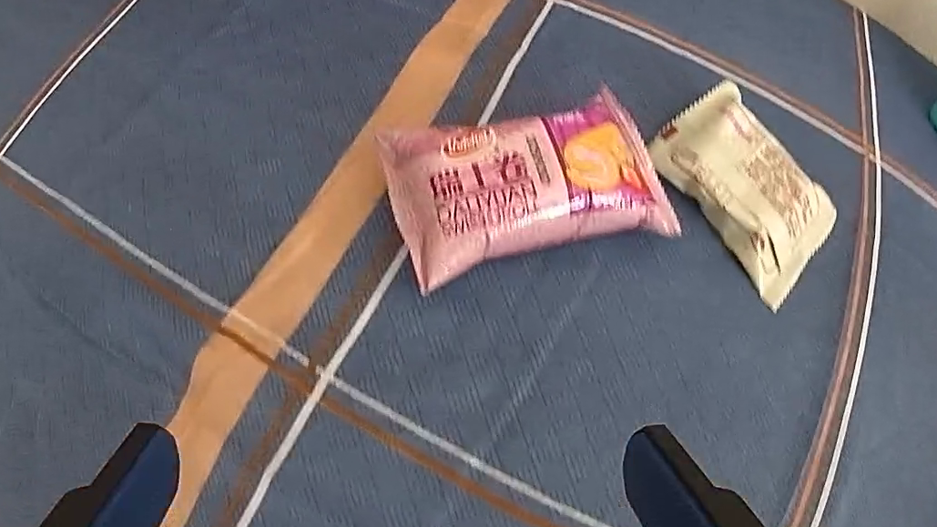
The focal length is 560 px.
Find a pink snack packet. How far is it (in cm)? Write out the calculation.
Position in the image: (528, 196)
Endpoints: (512, 120), (543, 248)
Size in the image = sqrt((543 - 512)^2 + (248 - 120)^2) = 132 px
True size ≈ 4.7 cm
Distance from the camera = focal length * true size / size in the image = 560 * 4.7 / 132 = 19.9 cm
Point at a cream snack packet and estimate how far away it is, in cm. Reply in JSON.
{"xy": [747, 193], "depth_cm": 19.8}
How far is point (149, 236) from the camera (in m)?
0.227
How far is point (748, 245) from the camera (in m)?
0.197
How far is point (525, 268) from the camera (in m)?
0.212
